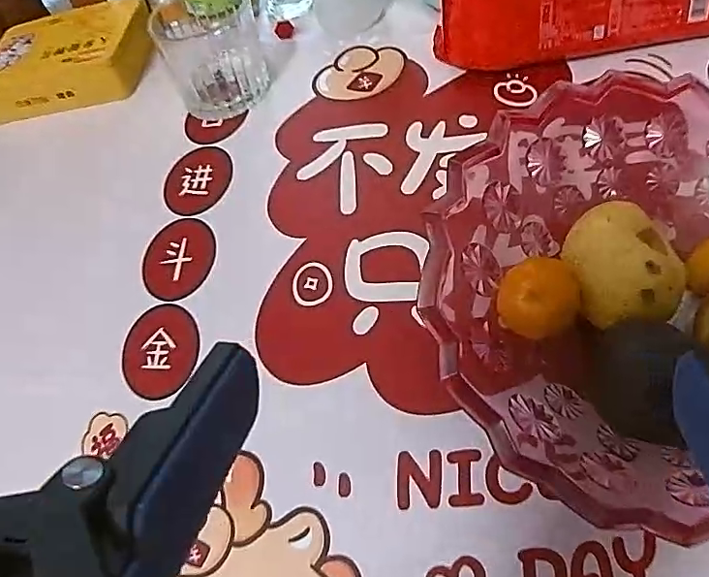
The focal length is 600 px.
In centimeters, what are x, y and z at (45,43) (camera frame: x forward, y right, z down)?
(48.8, -31.2, -21.9)

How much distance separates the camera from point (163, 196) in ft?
1.395

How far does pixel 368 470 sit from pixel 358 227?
0.513ft

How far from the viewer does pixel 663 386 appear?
23.8cm

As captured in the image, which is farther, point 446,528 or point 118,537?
point 446,528

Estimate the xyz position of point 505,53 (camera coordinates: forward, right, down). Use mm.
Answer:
(410, 110, -175)

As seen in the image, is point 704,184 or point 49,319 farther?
point 49,319

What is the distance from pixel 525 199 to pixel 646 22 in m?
0.217

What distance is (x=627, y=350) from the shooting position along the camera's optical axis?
0.809 feet

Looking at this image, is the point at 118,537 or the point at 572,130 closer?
the point at 118,537

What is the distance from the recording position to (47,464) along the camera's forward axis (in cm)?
33.3

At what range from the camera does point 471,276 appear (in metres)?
0.293

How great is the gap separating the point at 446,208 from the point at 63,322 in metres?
0.275

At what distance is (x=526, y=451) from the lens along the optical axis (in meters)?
0.229

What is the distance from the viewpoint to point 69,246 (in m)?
0.417

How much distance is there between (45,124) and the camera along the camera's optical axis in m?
0.498

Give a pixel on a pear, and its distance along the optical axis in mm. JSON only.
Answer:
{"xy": [624, 266], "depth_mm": 268}

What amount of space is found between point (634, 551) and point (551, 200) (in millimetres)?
206
